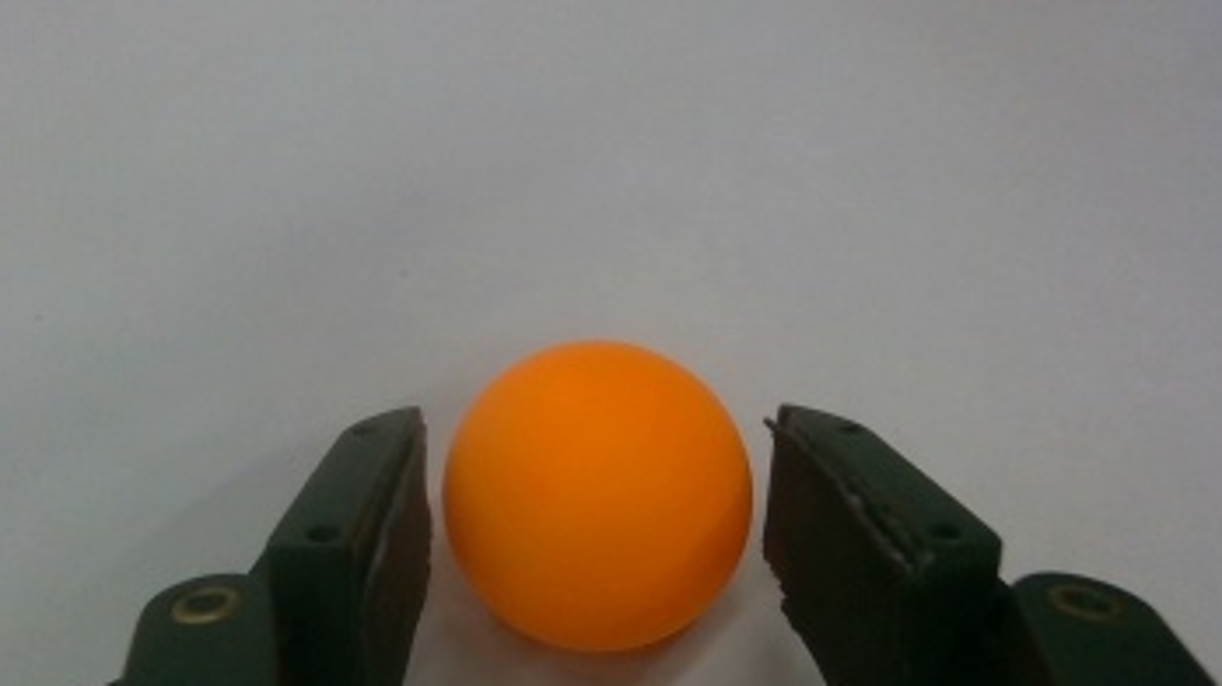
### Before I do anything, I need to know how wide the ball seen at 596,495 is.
3.2 cm

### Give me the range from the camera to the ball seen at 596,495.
7.2 cm

